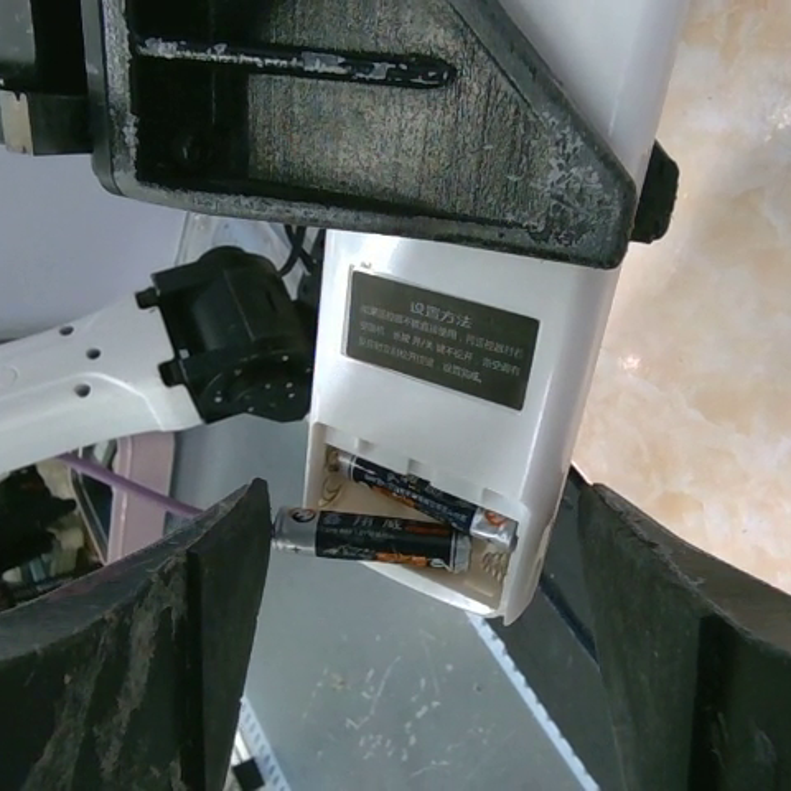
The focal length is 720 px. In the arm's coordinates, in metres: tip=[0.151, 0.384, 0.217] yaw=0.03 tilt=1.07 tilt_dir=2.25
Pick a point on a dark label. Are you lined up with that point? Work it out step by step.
Dark label: pixel (444, 338)
Spot straight below the gripper: (423, 498)
Error right in the image ≈ 0.017 m
Error up in the image ≈ 0.034 m
Image right, in the arm's axes = (cos(yaw), sin(yaw)) = (cos(0.03), sin(0.03)) = (1.000, 0.030)
Image up, in the arm's axes = (-sin(yaw), cos(yaw)) = (-0.030, 1.000)
Move = error right × image right + error up × image up = 0.017 × (1.000, 0.030) + 0.034 × (-0.030, 1.000) = (0.016, 0.035) m
Goal = tip + move = (0.151, 0.384) + (0.016, 0.035) = (0.167, 0.419) m
Distance to move = √(0.016² + 0.035²) = 0.038 m
Lined up (within 0.02 m)? 0.038 ≥ 0.02, so no
